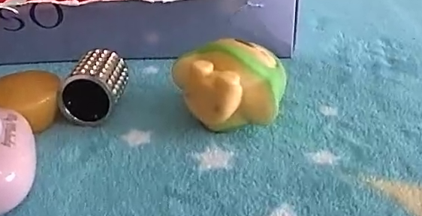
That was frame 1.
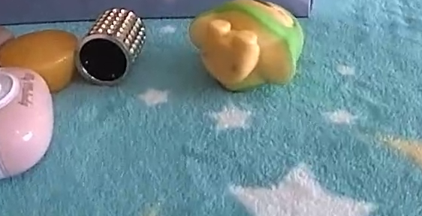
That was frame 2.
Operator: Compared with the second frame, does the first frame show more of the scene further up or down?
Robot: up
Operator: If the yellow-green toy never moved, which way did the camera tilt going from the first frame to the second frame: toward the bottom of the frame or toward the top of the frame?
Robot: toward the bottom of the frame
